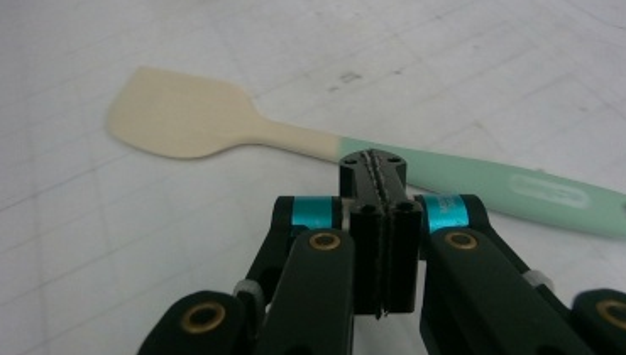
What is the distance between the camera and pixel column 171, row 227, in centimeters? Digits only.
13.3
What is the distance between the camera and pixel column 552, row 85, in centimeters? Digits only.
14.3
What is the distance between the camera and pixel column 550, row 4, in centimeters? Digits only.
16.5
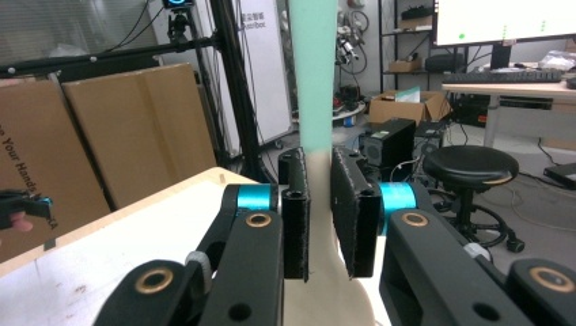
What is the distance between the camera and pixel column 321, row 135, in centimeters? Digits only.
9.8
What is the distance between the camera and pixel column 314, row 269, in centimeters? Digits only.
9.7
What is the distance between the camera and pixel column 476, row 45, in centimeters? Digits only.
152.2
